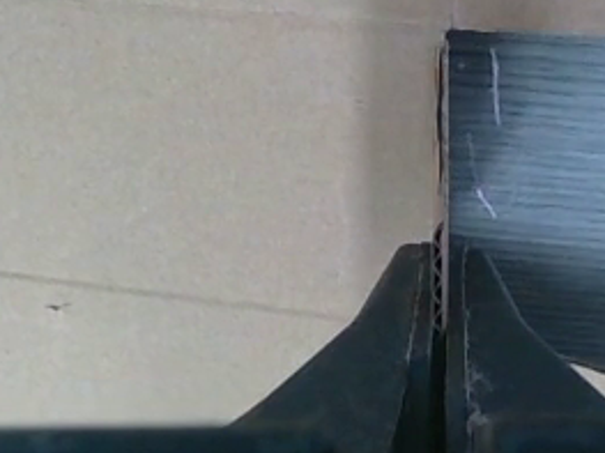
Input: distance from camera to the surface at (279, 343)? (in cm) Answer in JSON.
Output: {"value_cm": 21.3}
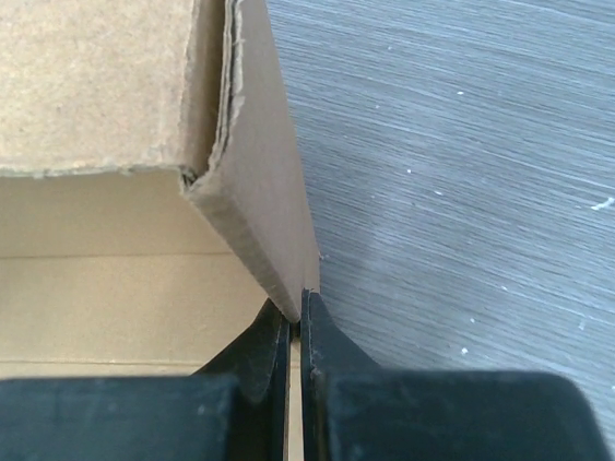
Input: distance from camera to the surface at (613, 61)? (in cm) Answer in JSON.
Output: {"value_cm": 25.3}
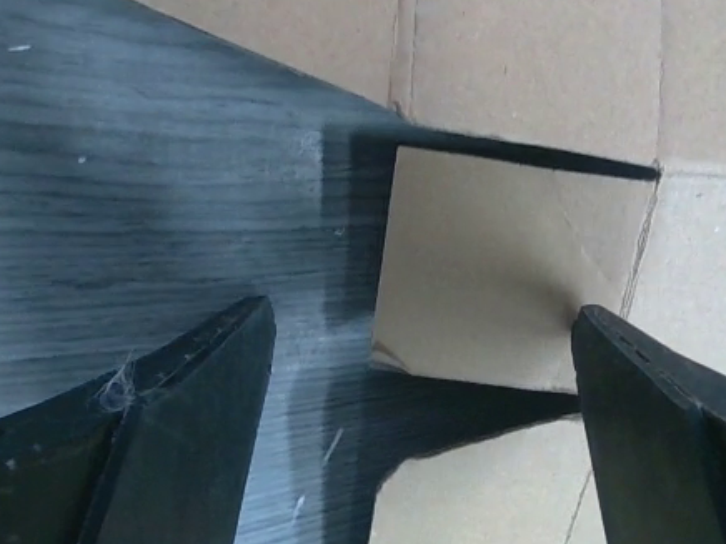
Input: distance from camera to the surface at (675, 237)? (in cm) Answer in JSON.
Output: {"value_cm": 14.2}
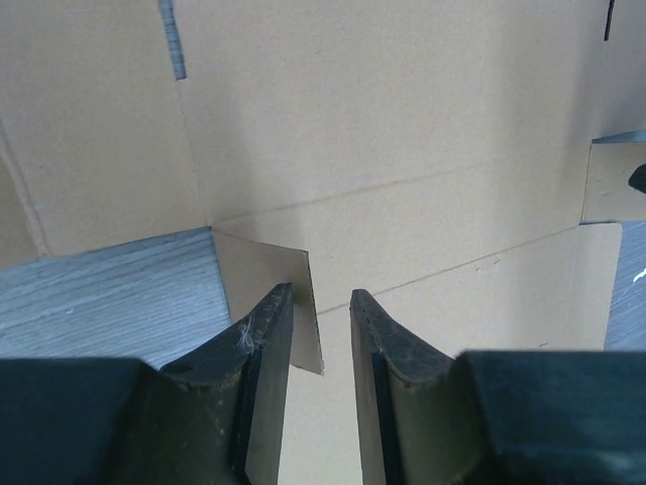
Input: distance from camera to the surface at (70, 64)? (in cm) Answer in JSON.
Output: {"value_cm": 13.7}
